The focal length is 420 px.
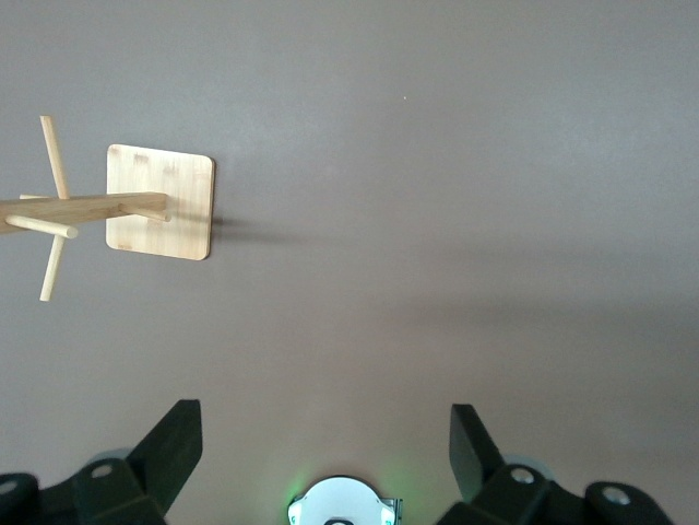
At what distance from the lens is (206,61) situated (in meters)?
0.613

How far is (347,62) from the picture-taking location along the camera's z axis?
60.8 centimetres

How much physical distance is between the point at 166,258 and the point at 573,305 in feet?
2.137

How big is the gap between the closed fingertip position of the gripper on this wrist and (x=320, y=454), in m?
0.624

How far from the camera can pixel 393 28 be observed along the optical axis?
1.963 ft

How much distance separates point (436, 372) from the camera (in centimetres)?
69.5

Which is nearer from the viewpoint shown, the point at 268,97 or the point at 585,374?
the point at 268,97

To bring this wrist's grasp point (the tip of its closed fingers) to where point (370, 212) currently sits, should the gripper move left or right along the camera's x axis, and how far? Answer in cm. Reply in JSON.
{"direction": "right", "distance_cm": 3.8}

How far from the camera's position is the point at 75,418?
2.389ft

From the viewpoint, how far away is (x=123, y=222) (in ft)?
2.134

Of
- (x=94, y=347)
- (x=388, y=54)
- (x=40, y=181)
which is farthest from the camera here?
(x=94, y=347)

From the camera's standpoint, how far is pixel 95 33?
609 millimetres

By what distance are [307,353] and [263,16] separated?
0.510 metres

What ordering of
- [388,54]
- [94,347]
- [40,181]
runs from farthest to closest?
[94,347], [40,181], [388,54]

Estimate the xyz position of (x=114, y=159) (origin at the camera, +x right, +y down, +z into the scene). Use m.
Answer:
(-0.360, -0.163, 0.633)

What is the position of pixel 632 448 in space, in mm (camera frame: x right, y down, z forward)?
(476, 309, 713)

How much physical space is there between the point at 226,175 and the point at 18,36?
354 mm

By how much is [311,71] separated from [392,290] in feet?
1.141

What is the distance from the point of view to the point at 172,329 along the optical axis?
693 millimetres

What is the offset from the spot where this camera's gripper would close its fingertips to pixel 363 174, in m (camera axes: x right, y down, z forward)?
(0.026, -0.202, 0.474)

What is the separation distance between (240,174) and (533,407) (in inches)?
23.82

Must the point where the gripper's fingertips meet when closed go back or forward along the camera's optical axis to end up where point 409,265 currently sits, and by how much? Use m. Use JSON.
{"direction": "forward", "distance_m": 0.498}

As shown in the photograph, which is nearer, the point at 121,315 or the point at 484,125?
the point at 484,125

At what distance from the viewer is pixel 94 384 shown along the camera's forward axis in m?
0.715

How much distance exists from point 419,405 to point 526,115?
0.483m

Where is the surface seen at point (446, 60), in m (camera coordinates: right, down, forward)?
(0.134, -0.296, 0.605)
